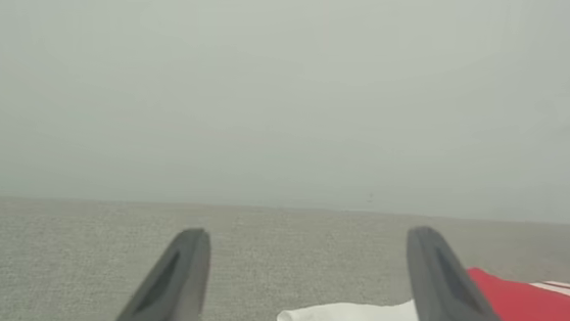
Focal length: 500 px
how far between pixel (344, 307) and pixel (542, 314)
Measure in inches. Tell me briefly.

approx 5.0 in

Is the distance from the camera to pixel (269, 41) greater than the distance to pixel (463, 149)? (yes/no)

no

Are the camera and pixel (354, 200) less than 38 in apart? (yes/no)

yes

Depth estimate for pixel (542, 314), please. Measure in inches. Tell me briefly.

Roughly 11.7 in.

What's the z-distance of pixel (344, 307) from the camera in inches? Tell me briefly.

12.6 in, roughly.

